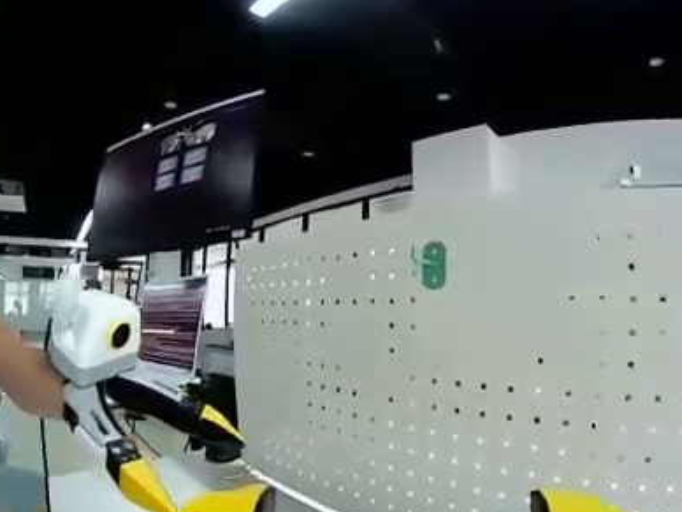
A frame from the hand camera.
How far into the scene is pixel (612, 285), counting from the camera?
23.2 centimetres
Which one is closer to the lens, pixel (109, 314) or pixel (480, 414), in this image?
Pixel (109, 314)
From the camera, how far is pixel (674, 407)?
17.8 centimetres
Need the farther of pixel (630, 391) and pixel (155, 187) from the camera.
Pixel (155, 187)
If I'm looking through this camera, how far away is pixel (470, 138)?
287.9 centimetres
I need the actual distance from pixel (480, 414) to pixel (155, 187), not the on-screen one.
88.1 centimetres
